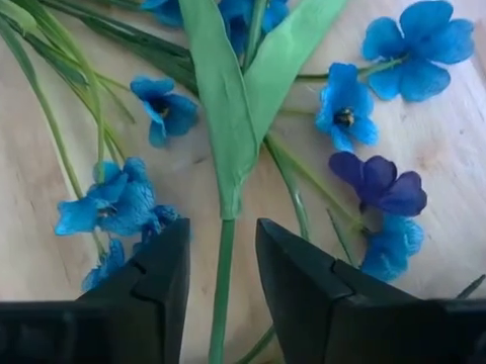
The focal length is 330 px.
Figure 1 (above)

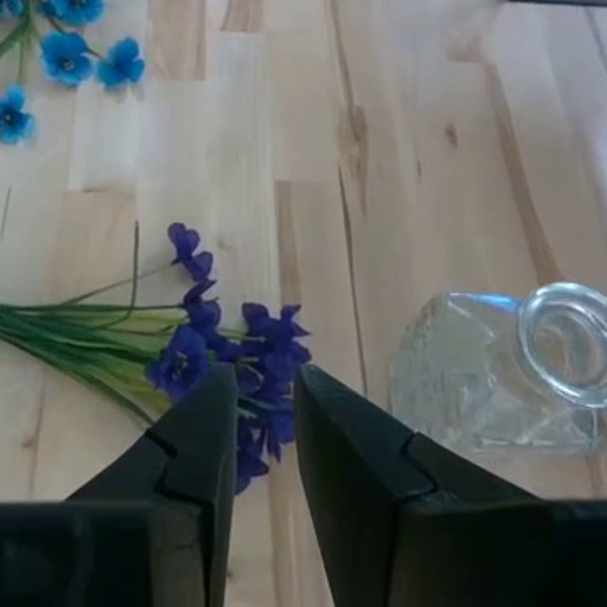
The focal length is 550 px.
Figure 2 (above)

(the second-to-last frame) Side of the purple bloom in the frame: right.
